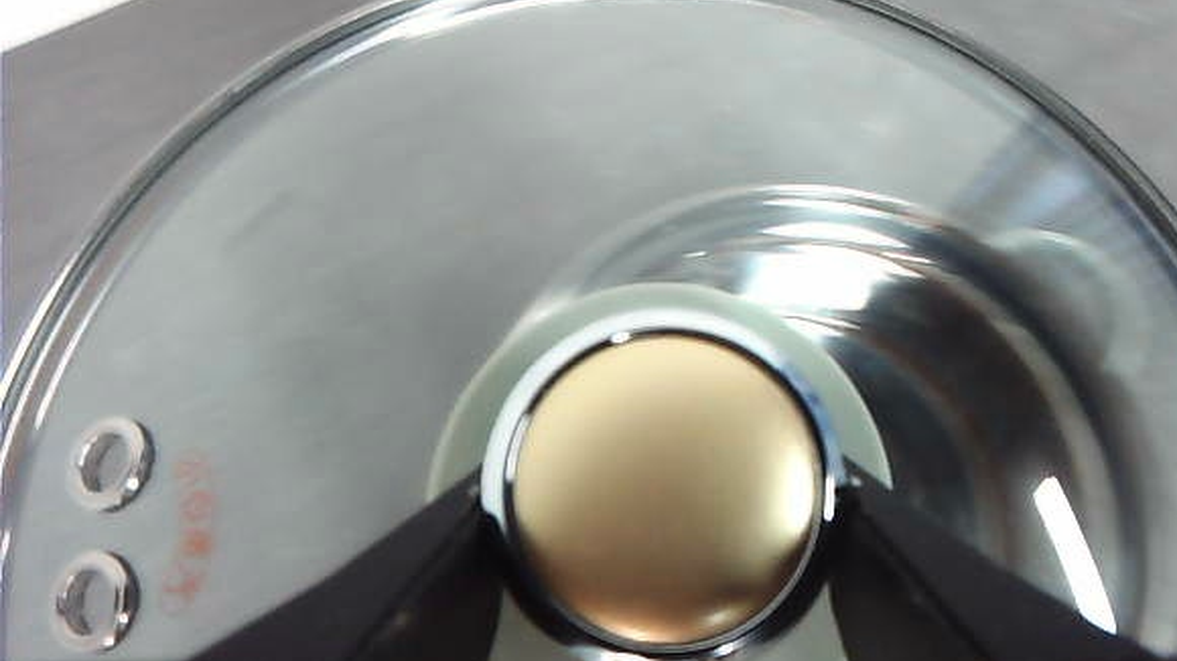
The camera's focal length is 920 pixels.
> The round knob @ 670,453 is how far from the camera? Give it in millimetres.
108 mm.
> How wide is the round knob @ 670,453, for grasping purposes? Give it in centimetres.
3.6 cm.
